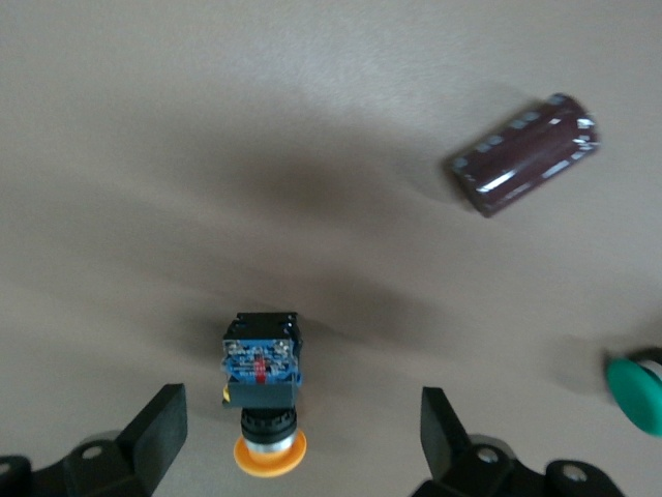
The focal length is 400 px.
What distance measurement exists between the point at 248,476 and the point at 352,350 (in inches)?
4.42

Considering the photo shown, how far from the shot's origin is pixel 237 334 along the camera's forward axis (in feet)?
0.628

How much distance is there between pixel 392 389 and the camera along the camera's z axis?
0.226 meters

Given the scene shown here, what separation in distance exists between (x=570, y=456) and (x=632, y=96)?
0.660ft

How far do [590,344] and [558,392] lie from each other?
33mm

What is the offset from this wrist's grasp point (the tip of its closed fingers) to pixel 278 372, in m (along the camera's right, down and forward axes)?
(-0.015, -0.001, 0.027)

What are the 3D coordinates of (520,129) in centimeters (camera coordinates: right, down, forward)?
(7.6, -4.9, 16.2)

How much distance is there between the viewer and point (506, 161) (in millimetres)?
162

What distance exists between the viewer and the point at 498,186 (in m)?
0.165

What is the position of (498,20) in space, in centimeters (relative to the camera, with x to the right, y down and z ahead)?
(6.9, -9.7, 16.7)

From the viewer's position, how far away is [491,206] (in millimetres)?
170

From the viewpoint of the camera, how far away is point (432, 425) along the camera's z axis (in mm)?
128

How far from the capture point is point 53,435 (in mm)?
242

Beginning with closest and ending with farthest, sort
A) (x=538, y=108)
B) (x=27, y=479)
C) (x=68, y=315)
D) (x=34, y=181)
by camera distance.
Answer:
1. (x=27, y=479)
2. (x=538, y=108)
3. (x=34, y=181)
4. (x=68, y=315)

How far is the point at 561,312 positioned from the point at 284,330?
0.144 metres

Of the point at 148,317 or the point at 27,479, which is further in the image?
the point at 148,317

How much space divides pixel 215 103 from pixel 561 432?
26.0cm

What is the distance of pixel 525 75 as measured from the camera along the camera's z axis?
0.174m

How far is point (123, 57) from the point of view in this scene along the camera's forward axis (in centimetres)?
17.5

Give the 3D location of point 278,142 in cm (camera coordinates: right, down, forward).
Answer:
(-2.5, -5.0, 18.5)

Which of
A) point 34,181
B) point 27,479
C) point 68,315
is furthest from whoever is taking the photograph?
point 68,315

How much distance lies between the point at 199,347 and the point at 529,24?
0.733 ft

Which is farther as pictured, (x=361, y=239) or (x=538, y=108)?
(x=361, y=239)

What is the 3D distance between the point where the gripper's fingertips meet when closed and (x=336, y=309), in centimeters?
5.7

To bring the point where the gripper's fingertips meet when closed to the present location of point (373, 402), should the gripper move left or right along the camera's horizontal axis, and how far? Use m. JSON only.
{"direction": "right", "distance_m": 0.034}

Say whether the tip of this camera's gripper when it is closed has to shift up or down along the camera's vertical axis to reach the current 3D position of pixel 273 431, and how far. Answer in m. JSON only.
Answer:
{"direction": "down", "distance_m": 0.031}

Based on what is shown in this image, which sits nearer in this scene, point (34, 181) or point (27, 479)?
point (27, 479)
